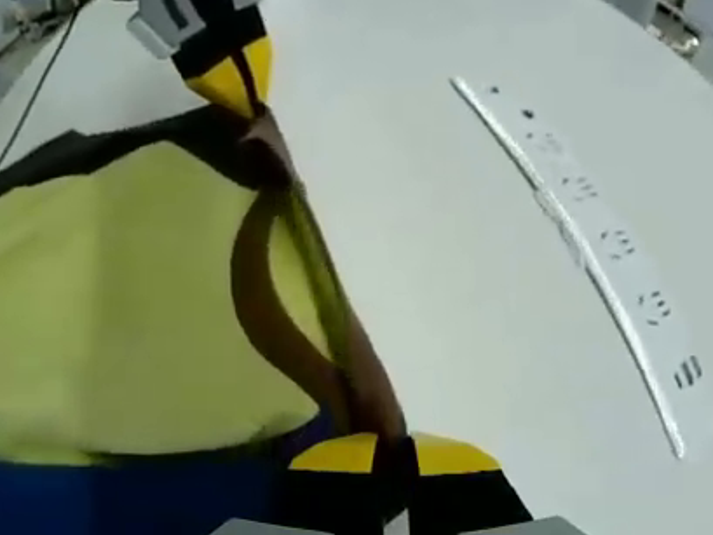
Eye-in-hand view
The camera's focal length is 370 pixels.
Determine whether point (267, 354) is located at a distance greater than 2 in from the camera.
Yep.

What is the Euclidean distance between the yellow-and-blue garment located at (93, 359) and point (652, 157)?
15.1 in.

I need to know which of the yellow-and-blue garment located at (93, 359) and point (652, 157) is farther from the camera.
Point (652, 157).

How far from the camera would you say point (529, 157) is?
8.1 in.

